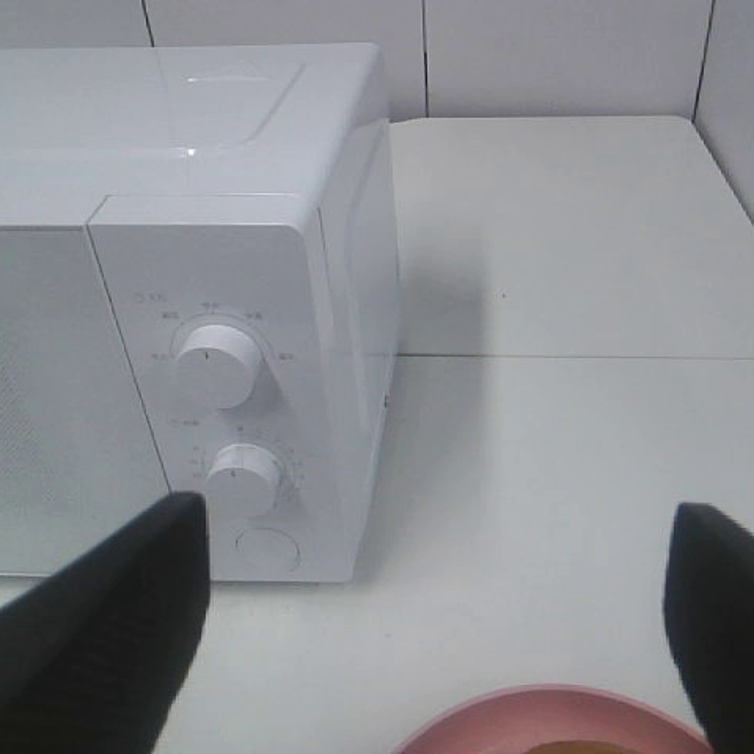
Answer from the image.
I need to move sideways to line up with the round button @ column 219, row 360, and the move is 98 mm left.
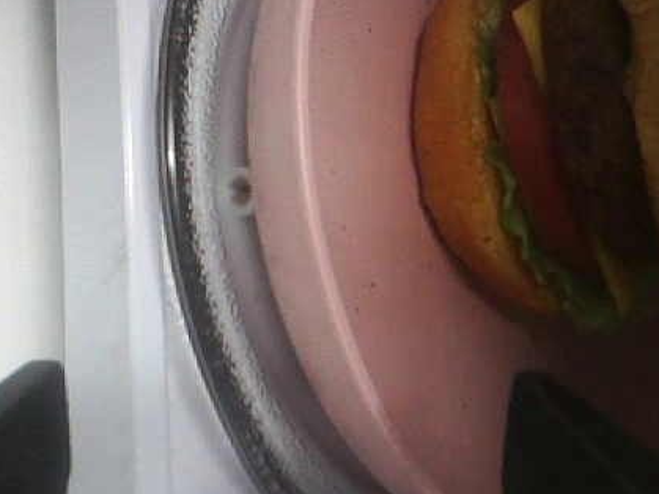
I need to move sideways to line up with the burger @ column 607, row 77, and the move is 73 mm right.
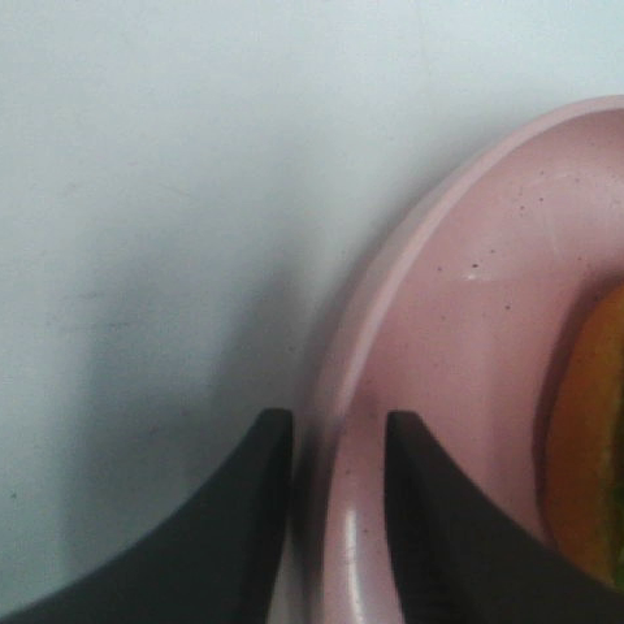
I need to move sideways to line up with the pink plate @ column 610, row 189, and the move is 72 mm right.
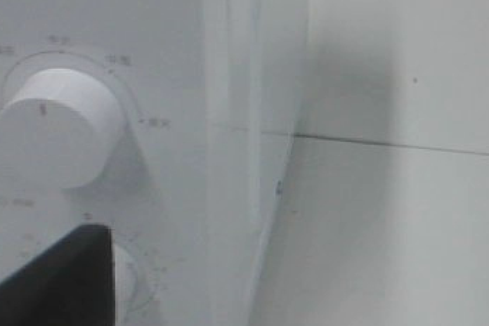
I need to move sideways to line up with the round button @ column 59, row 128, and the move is 80 mm left.
